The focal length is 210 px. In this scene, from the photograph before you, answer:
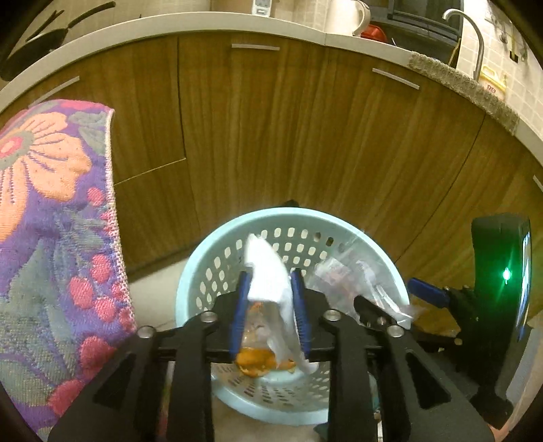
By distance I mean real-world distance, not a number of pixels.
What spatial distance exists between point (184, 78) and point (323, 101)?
1.472 ft

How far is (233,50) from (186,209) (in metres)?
0.50

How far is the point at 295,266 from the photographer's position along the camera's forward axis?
362mm

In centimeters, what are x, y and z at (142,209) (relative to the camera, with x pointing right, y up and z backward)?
(-37.8, 4.7, -52.7)

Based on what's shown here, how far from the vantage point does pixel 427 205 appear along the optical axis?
45.2 cm

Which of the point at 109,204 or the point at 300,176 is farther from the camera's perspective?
the point at 300,176

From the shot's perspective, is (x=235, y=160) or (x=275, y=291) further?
(x=235, y=160)

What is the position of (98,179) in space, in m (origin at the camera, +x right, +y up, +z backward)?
(-0.080, 0.021, -0.071)

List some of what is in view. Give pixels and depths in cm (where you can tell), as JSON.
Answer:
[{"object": "kettle", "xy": [345, 17]}, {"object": "floral cloth", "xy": [51, 203]}, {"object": "clear plastic bag", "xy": [367, 282]}, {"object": "light-blue perforated basket", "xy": [217, 245], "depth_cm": 25.0}, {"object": "white tissue", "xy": [267, 268], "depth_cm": 12.2}]

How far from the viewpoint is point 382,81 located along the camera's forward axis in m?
0.40

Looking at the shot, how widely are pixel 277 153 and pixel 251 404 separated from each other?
718 mm

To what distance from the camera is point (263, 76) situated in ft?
1.55

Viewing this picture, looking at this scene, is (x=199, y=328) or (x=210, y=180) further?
(x=210, y=180)

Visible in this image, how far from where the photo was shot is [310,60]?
49.9 cm

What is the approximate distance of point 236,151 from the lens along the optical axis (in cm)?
61.1

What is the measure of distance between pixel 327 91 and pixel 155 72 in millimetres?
517

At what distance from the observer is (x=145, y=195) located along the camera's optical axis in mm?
507

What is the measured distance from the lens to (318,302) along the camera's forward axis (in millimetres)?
90
